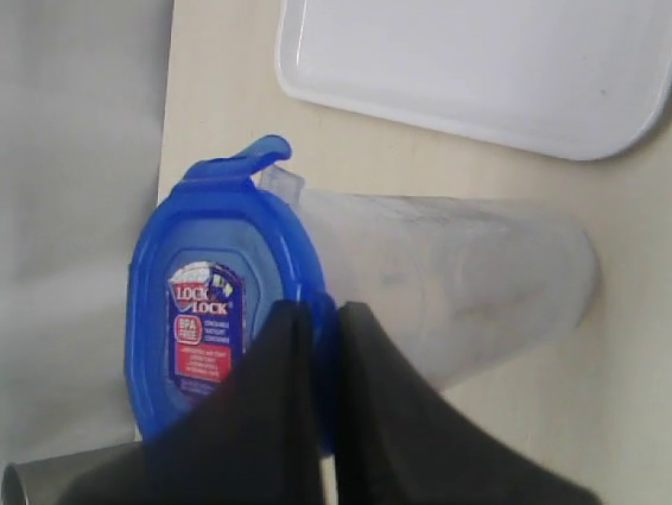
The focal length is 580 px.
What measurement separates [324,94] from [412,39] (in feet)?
0.254

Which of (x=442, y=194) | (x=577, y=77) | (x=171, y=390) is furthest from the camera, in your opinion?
(x=442, y=194)

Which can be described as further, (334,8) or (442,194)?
(334,8)

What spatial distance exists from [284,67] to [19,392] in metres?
0.414

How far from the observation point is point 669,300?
9.15 inches

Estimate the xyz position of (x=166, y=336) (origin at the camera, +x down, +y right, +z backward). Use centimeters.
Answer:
(2.1, -4.3, -15.0)

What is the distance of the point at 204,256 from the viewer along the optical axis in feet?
0.463

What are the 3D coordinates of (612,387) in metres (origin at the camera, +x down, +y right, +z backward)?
(0.057, 0.116, -0.254)

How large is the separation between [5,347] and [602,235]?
0.524 meters

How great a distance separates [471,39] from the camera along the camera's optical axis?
0.941 ft

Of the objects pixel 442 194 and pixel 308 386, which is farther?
pixel 442 194

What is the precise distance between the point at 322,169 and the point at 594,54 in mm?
187

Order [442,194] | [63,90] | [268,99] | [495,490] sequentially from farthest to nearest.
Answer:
[63,90], [268,99], [442,194], [495,490]

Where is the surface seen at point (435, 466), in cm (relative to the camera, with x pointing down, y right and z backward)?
(2.2, 1.0, -6.3)

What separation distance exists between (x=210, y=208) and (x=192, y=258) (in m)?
0.014

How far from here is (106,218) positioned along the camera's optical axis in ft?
1.883

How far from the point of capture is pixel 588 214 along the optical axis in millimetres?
253

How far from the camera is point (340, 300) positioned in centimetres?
13.9

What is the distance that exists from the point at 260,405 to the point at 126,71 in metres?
0.535

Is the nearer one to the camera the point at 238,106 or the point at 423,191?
the point at 423,191

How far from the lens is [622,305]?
0.246 meters

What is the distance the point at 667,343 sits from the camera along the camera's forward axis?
235 mm

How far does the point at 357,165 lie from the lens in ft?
1.181
